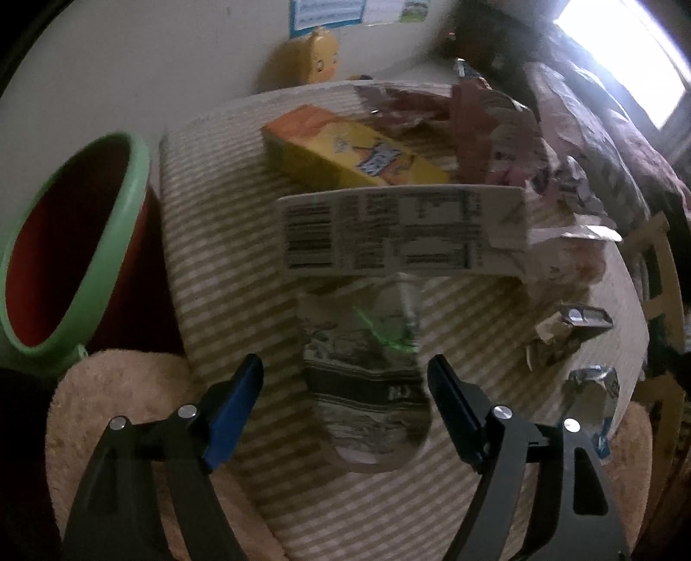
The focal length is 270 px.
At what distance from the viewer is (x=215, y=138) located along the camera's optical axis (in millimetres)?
197

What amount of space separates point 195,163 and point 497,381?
293 mm

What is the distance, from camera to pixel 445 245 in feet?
0.323

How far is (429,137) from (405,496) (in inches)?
12.10

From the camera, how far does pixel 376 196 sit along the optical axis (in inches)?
3.91

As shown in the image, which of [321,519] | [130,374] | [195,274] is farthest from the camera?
[195,274]

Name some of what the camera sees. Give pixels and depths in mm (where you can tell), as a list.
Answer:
- striped table [216, 242]: 162 mm
- green-rimmed red bin [69, 242]
- flattened clear plastic bottle [367, 371]
- yellow box [346, 151]: 160 mm
- white-and-blue carton [402, 233]: 101 mm

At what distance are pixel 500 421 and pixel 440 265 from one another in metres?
0.063

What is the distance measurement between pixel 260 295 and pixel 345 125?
13.8cm

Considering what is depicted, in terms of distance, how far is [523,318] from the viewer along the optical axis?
6.91 inches

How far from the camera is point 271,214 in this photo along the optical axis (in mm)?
175

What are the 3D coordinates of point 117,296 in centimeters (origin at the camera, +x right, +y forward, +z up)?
(-16.4, 13.8, -0.3)

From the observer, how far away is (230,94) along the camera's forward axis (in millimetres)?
450

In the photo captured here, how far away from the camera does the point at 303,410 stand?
5.34 inches

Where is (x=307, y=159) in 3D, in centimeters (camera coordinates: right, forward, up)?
(-2.6, 16.3, 9.0)

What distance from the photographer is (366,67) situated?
32.86 inches

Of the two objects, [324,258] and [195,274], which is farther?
[195,274]

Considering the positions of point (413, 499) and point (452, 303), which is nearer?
point (413, 499)
